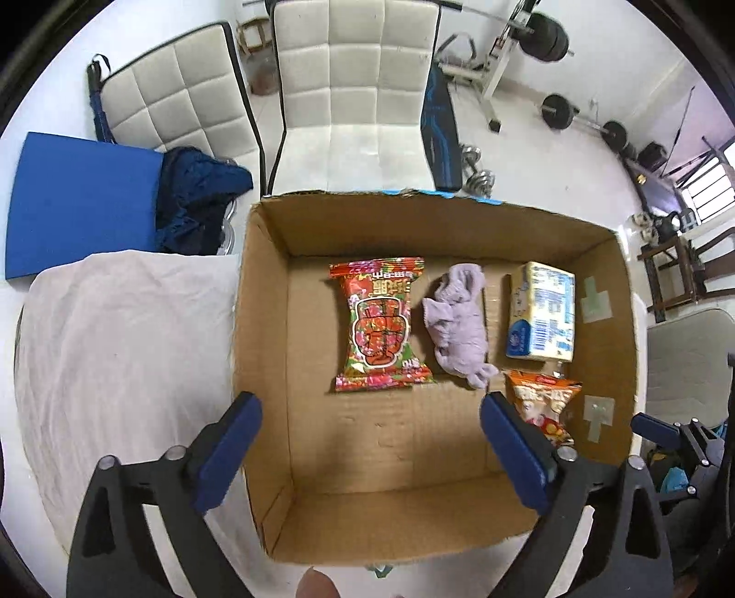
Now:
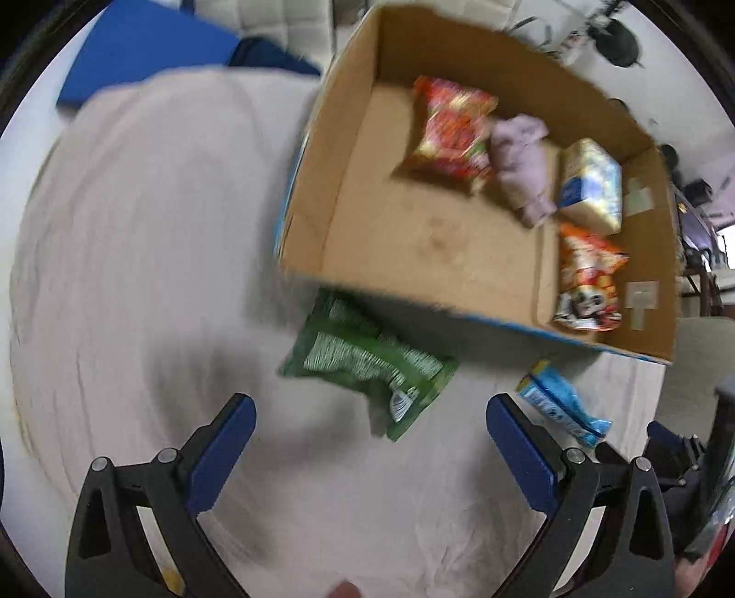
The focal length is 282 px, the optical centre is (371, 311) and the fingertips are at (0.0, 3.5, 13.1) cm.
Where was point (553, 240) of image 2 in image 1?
[502, 389]
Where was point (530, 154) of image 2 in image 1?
[467, 327]
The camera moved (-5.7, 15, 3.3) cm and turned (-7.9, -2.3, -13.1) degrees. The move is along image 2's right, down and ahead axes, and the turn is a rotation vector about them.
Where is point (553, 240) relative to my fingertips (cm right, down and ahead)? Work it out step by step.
Match in image 1: (502, 389)
Lens distortion: too large to triangulate
Estimated depth ~ 24.2 cm
Right of the camera ~ 19.0 cm
Down from the camera ~ -7.4 cm
Offset = (right, down, depth) - fingertips = (19.0, -7.4, 24.2) - (0.0, 3.5, 13.1) = (19.0, -10.9, 11.1) cm
Is that point where the fingertips would close? no
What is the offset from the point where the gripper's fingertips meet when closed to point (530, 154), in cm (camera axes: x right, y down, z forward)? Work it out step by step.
Match in image 1: (467, 327)
Lens distortion: too large to triangulate
Estimated depth ~ 20.5 cm
Right of the camera ~ 15.0 cm
Down from the camera ~ -14.8 cm
Offset = (right, down, depth) - fingertips = (15.0, -14.8, 20.5) - (0.0, 3.5, 13.1) = (15.0, -18.3, 7.4) cm
Is that point where the fingertips would close? no
